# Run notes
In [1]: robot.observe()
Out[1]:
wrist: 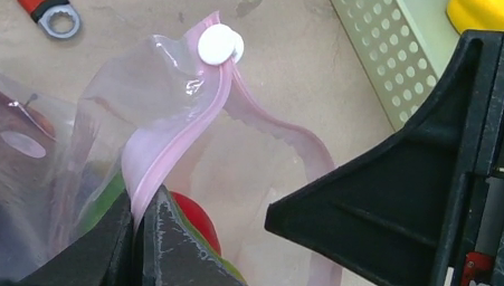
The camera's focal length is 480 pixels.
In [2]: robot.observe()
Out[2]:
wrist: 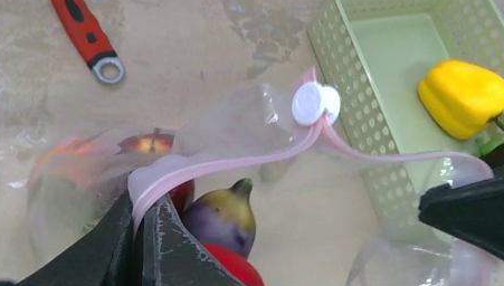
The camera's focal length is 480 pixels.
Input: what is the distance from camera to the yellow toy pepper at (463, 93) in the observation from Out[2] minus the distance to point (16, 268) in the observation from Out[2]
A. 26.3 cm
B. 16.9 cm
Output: B. 16.9 cm
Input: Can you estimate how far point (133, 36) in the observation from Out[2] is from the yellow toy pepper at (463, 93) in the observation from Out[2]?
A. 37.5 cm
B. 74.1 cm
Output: A. 37.5 cm
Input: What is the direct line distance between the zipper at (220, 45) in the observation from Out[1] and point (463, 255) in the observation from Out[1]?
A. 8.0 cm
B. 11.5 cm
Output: B. 11.5 cm
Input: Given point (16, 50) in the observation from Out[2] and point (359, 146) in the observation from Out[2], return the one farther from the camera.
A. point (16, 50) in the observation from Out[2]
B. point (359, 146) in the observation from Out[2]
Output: B. point (359, 146) in the observation from Out[2]
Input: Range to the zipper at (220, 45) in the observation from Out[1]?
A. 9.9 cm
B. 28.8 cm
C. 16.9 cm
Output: C. 16.9 cm
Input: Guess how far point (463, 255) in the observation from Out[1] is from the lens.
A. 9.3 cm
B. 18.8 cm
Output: B. 18.8 cm
